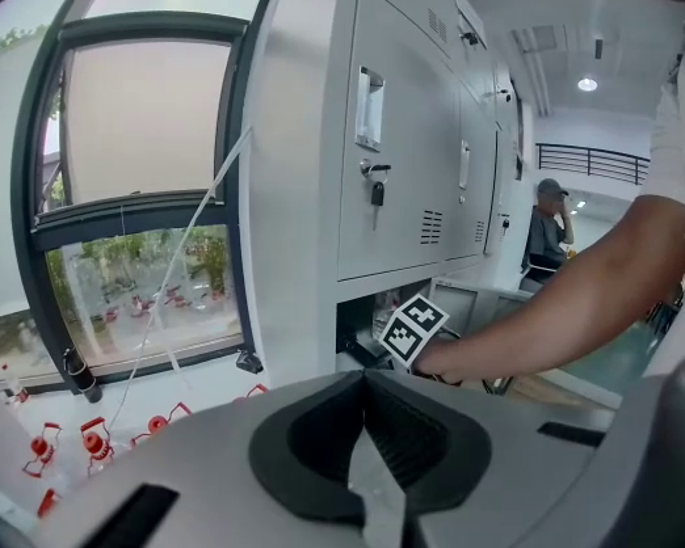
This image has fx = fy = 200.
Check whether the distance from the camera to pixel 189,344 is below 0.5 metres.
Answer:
Nope.
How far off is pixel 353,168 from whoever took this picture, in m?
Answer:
0.223 metres.
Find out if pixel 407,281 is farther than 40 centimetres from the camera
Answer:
Nope.
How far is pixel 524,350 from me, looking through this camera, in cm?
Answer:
19.1 centimetres.
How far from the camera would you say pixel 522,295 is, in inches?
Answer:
12.4 inches.
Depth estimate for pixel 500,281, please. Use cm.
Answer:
81.1 centimetres.
